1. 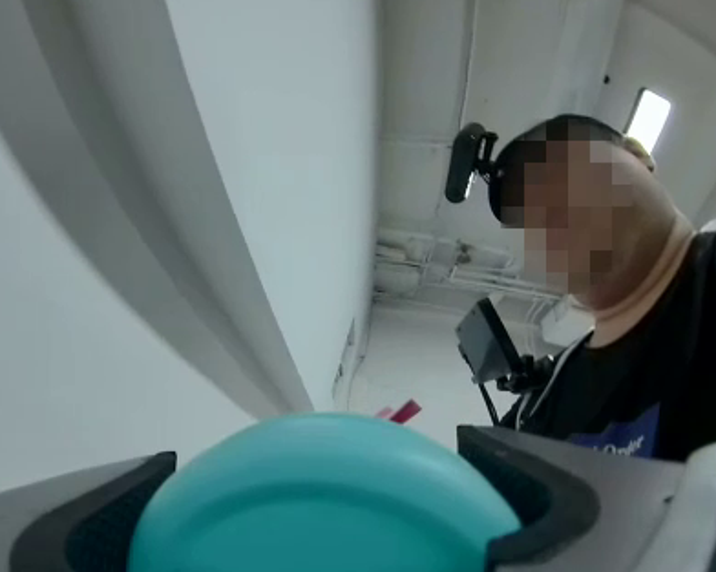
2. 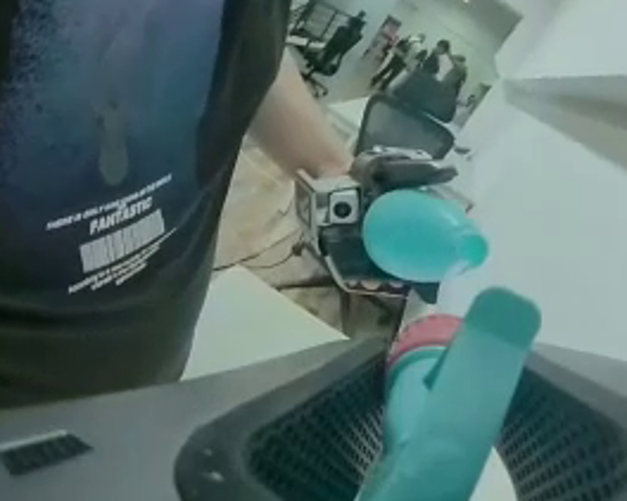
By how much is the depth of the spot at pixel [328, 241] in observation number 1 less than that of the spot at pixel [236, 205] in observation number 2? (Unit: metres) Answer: 1.268 m
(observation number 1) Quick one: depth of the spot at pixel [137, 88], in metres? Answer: 0.233 m
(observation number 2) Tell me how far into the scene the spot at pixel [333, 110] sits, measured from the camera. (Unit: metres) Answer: 1.857 m
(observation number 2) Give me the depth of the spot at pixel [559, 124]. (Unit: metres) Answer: 1.123 m
